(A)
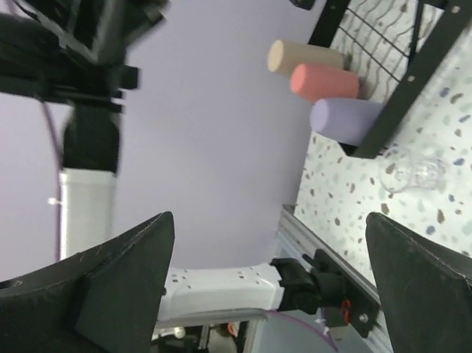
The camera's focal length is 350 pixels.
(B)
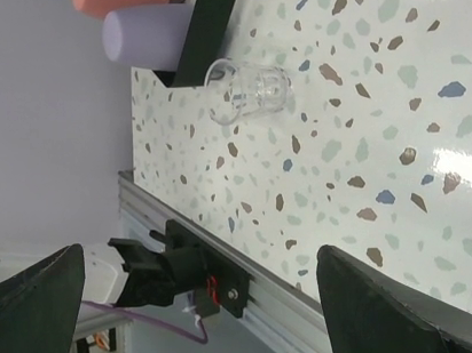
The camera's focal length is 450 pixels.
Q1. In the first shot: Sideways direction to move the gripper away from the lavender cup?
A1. left

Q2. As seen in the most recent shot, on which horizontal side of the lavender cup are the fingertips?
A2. right

